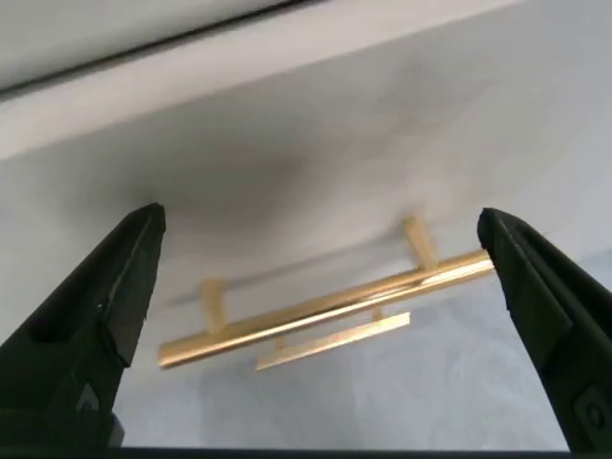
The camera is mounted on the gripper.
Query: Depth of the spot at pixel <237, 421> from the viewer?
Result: 609 mm.
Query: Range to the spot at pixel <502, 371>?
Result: 593 mm.
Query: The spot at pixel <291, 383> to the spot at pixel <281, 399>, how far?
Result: 27 mm.
